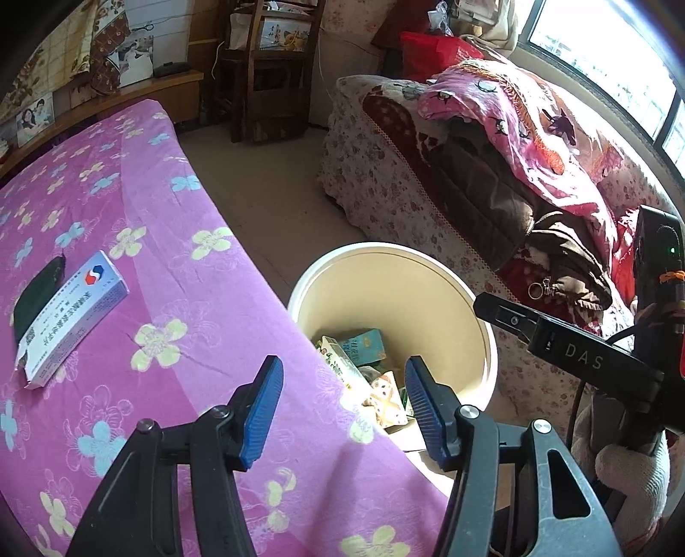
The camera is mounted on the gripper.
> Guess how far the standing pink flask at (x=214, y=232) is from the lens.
no standing pink flask in view
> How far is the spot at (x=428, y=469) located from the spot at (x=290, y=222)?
84 centimeters
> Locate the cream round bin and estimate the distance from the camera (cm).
(x=385, y=251), 35 centimeters
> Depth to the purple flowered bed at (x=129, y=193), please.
20 centimeters
